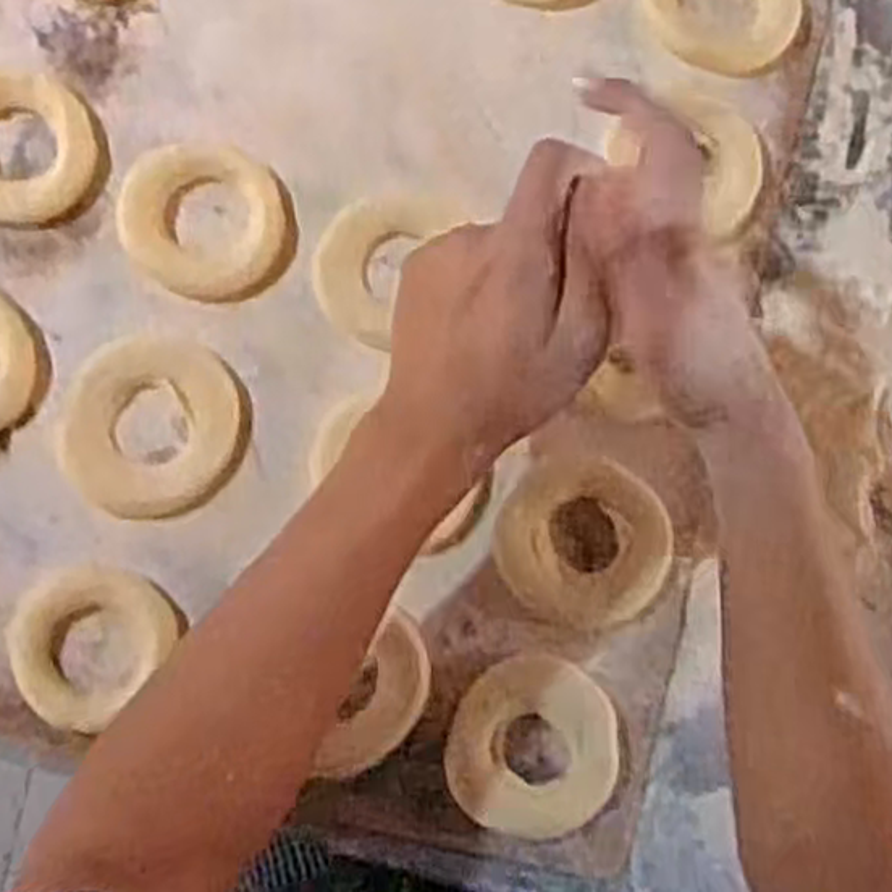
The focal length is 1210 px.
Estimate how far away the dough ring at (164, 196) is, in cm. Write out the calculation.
Edge pixels: (114, 222), (296, 222)
Real span ~ 9.1 cm
Span in the image = 296 - 114 = 182 px
Distance = focal length * real span / span in the image = 1210 * 9.1 / 182 = 60.5 cm
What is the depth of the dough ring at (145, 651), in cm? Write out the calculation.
Edge pixels: (148, 579), (31, 710)
Real span ~ 8.4 cm
Span in the image = sqrt((148 - 31)**2 + (710 - 579)**2) = 176 px
Distance = focal length * real span / span in the image = 1210 * 8.4 / 176 = 57.8 cm
